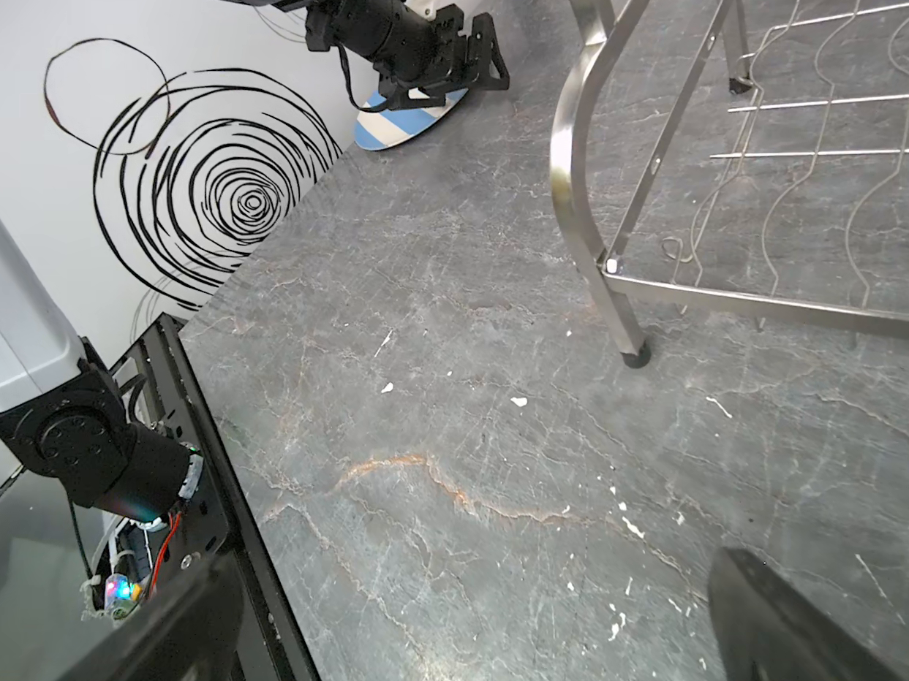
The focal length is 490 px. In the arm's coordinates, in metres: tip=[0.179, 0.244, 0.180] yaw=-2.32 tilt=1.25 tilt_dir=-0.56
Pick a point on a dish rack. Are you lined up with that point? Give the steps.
Dish rack: pixel (576, 165)
Spot straight below the gripper: (668, 677)
Error right in the image ≈ 0.033 m, ignoring height (the point only appears left of the landing spot because of the viewpoint)
Error up in the image ≈ 0.157 m
Image right, in the arm's axes = (cos(yaw), sin(yaw)) = (cos(-2.32), sin(-2.32)) = (-0.681, -0.732)
Image up, in the arm's axes = (-sin(yaw), cos(yaw)) = (0.732, -0.681)
Move = error right · image right + error up · image up = 0.033 · (-0.681, -0.732) + 0.157 · (0.732, -0.681) = (0.092, -0.131) m
New position = tip + move = (0.179, 0.244) + (0.092, -0.131) = (0.271, 0.113) m
Distance to move = √(0.092² + (-0.131)²) = 0.160 m
Lined up (within 0.02 m)? 0.160 ≥ 0.02, so no
